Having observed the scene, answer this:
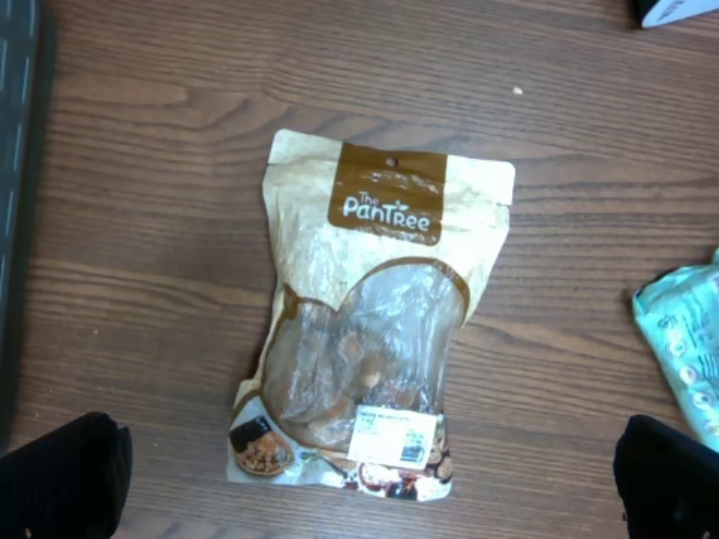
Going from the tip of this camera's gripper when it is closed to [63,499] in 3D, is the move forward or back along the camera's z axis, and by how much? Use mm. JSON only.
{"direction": "back", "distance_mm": 18}

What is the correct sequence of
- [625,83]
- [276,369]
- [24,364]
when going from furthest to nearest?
[625,83]
[24,364]
[276,369]

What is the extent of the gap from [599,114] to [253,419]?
31.0cm

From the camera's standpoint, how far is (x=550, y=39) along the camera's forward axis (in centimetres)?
33.4

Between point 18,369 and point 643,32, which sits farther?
point 643,32

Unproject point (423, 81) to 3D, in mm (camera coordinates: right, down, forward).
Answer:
(43, -127, 328)

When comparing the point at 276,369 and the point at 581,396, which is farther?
the point at 581,396

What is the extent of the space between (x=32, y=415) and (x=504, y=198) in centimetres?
34.1

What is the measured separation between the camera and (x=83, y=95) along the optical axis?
1.032 feet

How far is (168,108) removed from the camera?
1.044ft

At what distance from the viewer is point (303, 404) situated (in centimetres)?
29.4

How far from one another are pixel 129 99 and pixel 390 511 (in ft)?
1.07

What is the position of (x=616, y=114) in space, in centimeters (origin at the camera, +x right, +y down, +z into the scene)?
(17.9, -10.8, 33.7)

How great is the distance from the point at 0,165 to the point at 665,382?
435 millimetres

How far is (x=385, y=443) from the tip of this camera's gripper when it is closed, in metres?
0.21

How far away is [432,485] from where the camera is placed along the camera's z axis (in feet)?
1.02

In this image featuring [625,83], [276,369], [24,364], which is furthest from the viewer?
[625,83]

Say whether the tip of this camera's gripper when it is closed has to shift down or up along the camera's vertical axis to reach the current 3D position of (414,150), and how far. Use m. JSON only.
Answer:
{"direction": "up", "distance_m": 0.114}

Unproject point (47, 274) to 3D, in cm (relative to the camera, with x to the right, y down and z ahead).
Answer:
(-20.4, 0.4, 31.5)

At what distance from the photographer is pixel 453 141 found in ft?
1.08

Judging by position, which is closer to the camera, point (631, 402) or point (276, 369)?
point (276, 369)

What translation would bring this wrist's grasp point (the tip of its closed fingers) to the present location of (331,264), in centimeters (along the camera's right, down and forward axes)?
(-1.6, -3.7, 19.7)

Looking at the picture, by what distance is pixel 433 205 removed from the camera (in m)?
0.30

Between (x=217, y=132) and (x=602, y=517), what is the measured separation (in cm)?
37.8

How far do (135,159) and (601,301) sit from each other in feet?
1.08

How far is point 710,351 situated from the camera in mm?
317

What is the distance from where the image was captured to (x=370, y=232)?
294 millimetres
